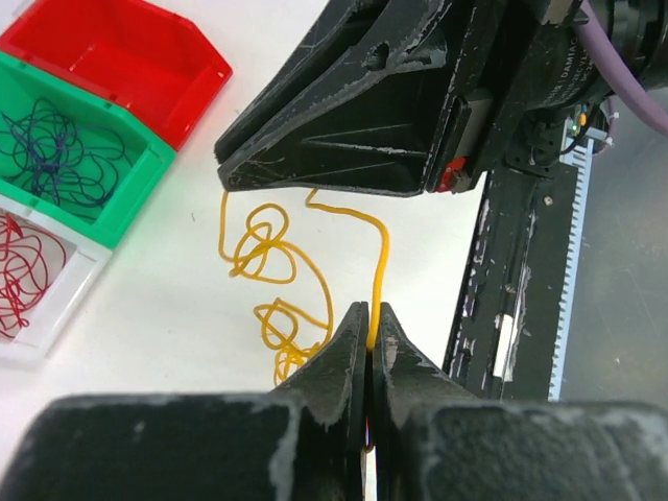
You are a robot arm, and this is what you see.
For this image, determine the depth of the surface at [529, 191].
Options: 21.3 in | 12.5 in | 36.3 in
21.3 in
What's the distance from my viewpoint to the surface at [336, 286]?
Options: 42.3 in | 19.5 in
19.5 in
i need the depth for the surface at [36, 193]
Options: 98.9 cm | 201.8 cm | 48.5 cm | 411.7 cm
48.5 cm
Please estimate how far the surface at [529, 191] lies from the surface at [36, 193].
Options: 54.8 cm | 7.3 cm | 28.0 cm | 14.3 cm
54.8 cm
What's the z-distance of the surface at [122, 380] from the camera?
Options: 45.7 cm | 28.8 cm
45.7 cm
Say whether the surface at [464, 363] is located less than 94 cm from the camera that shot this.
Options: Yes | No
Yes
